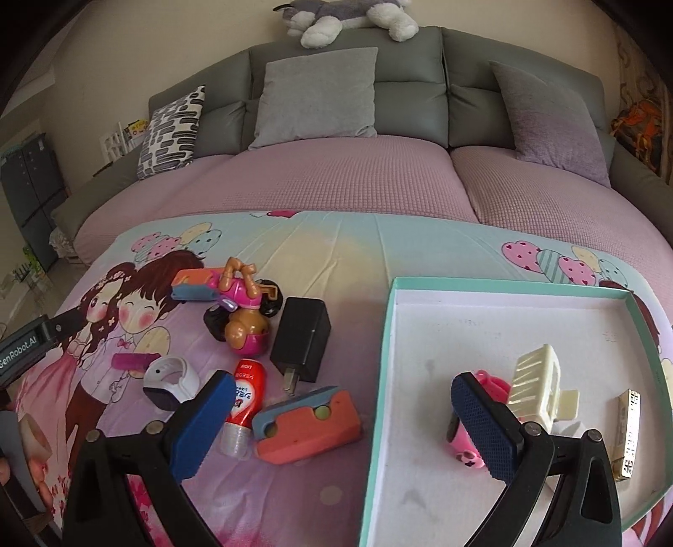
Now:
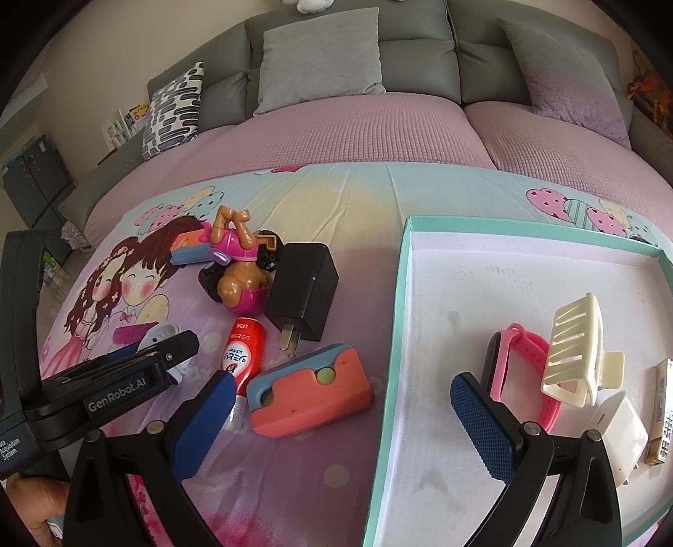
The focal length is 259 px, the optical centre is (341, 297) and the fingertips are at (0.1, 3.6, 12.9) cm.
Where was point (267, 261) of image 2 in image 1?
[267, 308]
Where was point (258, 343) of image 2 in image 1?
[261, 381]
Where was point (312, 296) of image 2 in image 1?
[312, 346]
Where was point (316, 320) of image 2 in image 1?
[313, 365]
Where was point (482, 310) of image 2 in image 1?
[455, 358]
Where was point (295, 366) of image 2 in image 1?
[295, 403]
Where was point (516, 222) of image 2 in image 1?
[490, 280]
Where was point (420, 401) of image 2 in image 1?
[401, 433]
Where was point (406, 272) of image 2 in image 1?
[390, 325]
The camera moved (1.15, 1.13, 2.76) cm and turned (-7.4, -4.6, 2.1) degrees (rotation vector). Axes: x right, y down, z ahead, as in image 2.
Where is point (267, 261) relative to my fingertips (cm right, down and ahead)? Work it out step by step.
Match in image 1: (267, 308)
Lens distortion: small
With the camera's turn undone = (267, 308) rotated by (7.4, 4.6, -2.1) degrees = (289, 277)
Shift in x = 289 − 267 = 22 px
Pixels from centre = 289 − 341 = -52 px
Depth = (focal length × move right − pixels from centre × move ahead) ÷ shift = (259 × 1.15 − (-52) × 2.76) ÷ 22 = (297.85 − (-143.52)) ÷ 22 = 441.37 ÷ 22 = 20.1 cm
Right of the camera ≈ -5.9 cm
Down from the camera ≈ -2.8 cm
From the fingertips = (right, down, depth) − fingertips = (-5.9, -2.8, 20.1) − (0.1, 3.6, 12.9) = (-6.0, -6.4, 7.2) cm
Would the fingertips close on that exact spot? no
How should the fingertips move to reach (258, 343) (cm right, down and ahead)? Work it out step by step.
Match in image 1: (261, 381)
Lens distortion: too large to triangulate
Depth ≈ 16.2 cm
Right of the camera ≈ -5.4 cm
Down from the camera ≈ 3.0 cm
From the fingertips = (right, down, depth) − fingertips = (-5.4, 3.0, 16.2) − (0.1, 3.6, 12.9) = (-5.5, -0.6, 3.3) cm
Would the fingertips close on that exact spot? no
